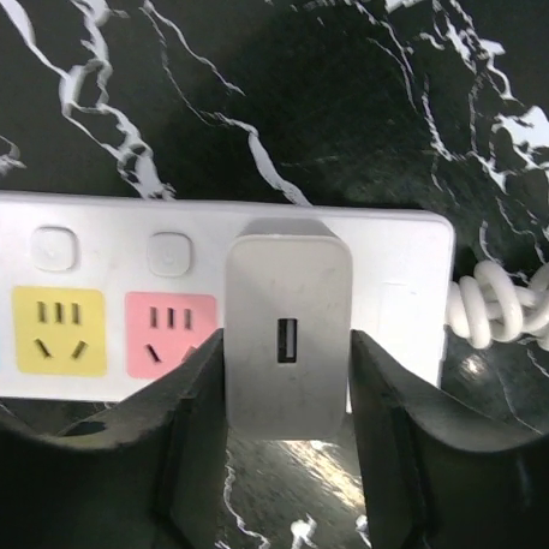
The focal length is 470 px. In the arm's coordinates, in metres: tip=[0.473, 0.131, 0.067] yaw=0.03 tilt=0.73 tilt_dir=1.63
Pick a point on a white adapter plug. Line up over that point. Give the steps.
White adapter plug: at (287, 267)
Spot straight below the gripper: (291, 342)
Gap right in the picture ≈ 0.001 m
Gap up in the picture ≈ 0.027 m
Picture right, in the arm's axes = (cos(yaw), sin(yaw)) = (cos(0.03), sin(0.03)) = (1.000, 0.030)
Picture up, in the arm's axes = (-sin(yaw), cos(yaw)) = (-0.030, 1.000)
Move = gap right × picture right + gap up × picture up = 0.001 × (1.000, 0.030) + 0.027 × (-0.030, 1.000) = (0.000, 0.027) m
Target = tip + move = (0.473, 0.131) + (0.000, 0.027) = (0.473, 0.158) m
Length of the move = √(0.000² + 0.027²) = 0.027 m
Lined up to begin with (within 0.02 m)? 0.027 ≥ 0.02, so no
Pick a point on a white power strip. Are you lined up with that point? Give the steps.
White power strip: at (45, 297)
Spot straight below the gripper: (291, 342)
Gap right in the picture ≈ -0.094 m
Gap up in the picture ≈ 0.011 m
Picture right, in the arm's axes = (cos(yaw), sin(yaw)) = (cos(0.03), sin(0.03)) = (1.000, 0.030)
Picture up, in the arm's axes = (-sin(yaw), cos(yaw)) = (-0.030, 1.000)
Move = gap right × picture right + gap up × picture up = -0.094 × (1.000, 0.030) + 0.011 × (-0.030, 1.000) = (-0.094, 0.008) m
Target = tip + move = (0.473, 0.131) + (-0.094, 0.008) = (0.379, 0.139) m
Length of the move = √((-0.094)² + 0.008²) = 0.094 m
Lined up (within 0.02 m)? 0.094 ≥ 0.02, so no
